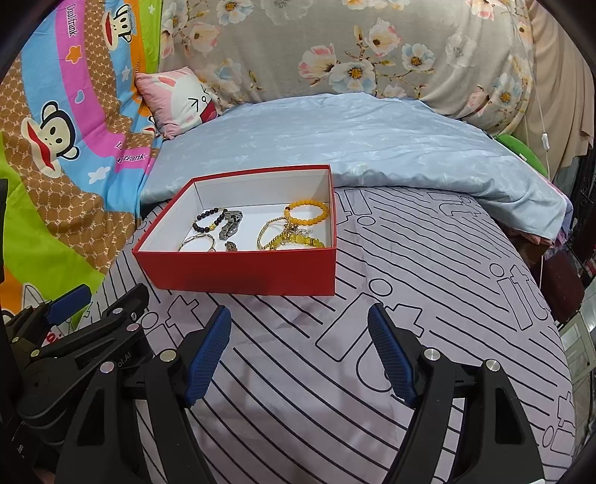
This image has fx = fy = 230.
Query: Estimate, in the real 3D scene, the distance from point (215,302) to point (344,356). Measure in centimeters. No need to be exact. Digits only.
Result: 15
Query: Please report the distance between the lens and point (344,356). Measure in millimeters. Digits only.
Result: 187
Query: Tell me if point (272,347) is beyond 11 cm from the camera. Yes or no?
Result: yes
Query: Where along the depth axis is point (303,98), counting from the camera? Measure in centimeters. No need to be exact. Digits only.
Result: 90
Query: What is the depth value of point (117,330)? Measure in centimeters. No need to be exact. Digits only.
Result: 8
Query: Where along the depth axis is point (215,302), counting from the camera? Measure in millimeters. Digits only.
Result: 240
